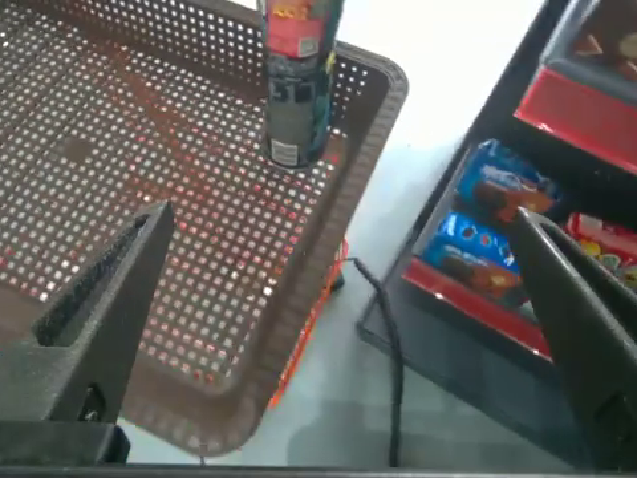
Of the two, the spot at pixel (300, 19) and the spot at pixel (48, 35), which one is farther back?
=> the spot at pixel (48, 35)
If you measured from the camera, would the spot at pixel (37, 29) or the spot at pixel (402, 304) be closer?
=> the spot at pixel (37, 29)
Tell me the distance from the viewpoint to the spot at pixel (576, 110).
=> 31.8 cm
farther from camera: the spot at pixel (475, 173) or the spot at pixel (193, 148)?
=> the spot at pixel (475, 173)
I'm wondering how far the spot at pixel (193, 148) is from the spot at pixel (576, 110).
=> 33.8 cm
